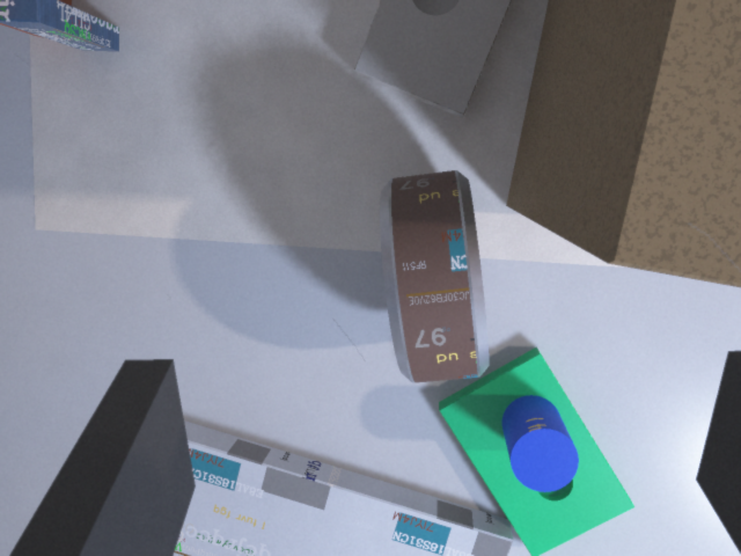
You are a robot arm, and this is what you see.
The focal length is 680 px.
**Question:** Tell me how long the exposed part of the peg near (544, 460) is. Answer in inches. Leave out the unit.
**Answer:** 1.6

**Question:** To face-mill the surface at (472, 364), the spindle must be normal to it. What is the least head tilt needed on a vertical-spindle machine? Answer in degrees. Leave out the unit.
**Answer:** 46

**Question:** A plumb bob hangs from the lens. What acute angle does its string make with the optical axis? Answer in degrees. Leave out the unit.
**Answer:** 11

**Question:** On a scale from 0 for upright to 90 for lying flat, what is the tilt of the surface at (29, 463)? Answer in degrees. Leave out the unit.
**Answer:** 90

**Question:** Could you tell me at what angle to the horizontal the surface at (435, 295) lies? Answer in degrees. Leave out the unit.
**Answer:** 2

